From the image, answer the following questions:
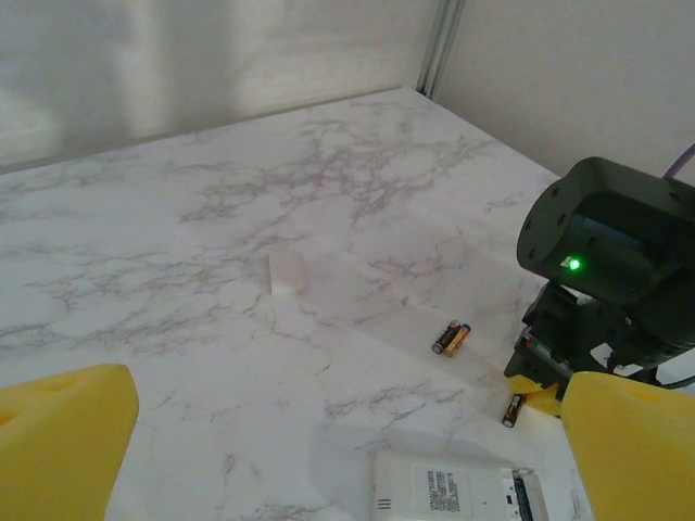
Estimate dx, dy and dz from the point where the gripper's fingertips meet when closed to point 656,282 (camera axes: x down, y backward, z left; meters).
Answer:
(-0.017, -0.132, -0.166)

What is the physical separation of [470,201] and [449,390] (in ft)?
1.004

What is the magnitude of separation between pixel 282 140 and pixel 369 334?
353 millimetres

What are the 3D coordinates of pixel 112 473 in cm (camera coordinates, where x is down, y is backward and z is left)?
(4.5, -8.8, 4.9)

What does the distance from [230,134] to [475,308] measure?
0.421 metres

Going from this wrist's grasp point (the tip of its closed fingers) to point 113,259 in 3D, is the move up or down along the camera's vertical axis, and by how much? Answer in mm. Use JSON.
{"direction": "up", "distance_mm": 28}

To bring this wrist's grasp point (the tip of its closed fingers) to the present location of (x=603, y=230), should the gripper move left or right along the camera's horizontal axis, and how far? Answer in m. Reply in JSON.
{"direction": "right", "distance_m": 0.133}

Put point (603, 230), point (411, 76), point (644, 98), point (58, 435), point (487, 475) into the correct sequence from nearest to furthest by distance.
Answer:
point (58, 435), point (603, 230), point (487, 475), point (644, 98), point (411, 76)

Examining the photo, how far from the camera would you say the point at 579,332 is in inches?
11.84

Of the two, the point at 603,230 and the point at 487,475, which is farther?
the point at 487,475

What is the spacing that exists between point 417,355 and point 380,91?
599 mm

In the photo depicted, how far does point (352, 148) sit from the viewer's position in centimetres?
64.6

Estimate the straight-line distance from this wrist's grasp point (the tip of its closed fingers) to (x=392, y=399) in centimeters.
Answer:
28.3

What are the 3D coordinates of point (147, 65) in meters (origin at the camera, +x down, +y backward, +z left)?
(-0.241, -0.526, 0.249)

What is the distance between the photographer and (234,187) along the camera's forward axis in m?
0.531

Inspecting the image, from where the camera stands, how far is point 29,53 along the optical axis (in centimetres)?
44.5

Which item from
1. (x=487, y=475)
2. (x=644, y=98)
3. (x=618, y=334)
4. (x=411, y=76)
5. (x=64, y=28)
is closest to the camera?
(x=618, y=334)

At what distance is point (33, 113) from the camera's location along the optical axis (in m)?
0.480

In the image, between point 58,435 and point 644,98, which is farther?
point 644,98

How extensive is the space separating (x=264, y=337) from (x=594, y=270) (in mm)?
268

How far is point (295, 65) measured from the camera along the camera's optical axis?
66.8 centimetres

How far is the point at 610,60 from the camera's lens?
0.635 meters

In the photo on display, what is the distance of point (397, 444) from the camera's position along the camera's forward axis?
33.4cm

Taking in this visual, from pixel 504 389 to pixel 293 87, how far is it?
1.814ft

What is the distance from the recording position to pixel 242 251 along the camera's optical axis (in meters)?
0.455

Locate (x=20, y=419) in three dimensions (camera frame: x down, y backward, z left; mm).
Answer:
(26, -68, 53)

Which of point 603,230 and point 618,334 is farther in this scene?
point 618,334
